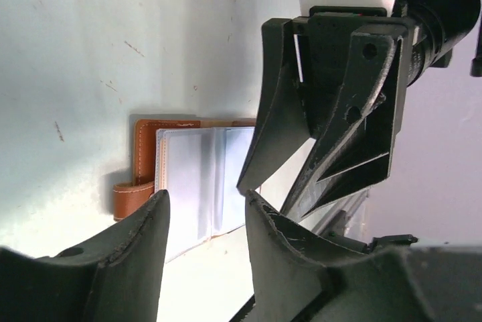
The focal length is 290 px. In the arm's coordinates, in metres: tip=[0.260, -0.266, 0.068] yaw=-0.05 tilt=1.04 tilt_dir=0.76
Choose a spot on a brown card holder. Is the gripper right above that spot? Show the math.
Brown card holder: pixel (132, 192)
Going straight down, the gripper lands at: (140, 178)
Error right in the picture ~ -0.012 m
Error up in the picture ~ -0.006 m
Picture right, in the arm's axes = (cos(yaw), sin(yaw)) = (cos(-0.05), sin(-0.05)) = (0.999, -0.050)
Picture up, in the arm's axes = (-sin(yaw), cos(yaw)) = (0.050, 0.999)
Move = error right * picture right + error up * picture up = -0.012 * (0.999, -0.050) + (-0.006) * (0.050, 0.999) = (-0.012, -0.005) m
Target = tip + move = (0.260, -0.266) + (-0.012, -0.005) = (0.248, -0.271) m
Length of the move = sqrt((-0.012)**2 + (-0.005)**2) = 0.013 m
Lined up (within 0.02 m)? 0.013 < 0.02, so yes
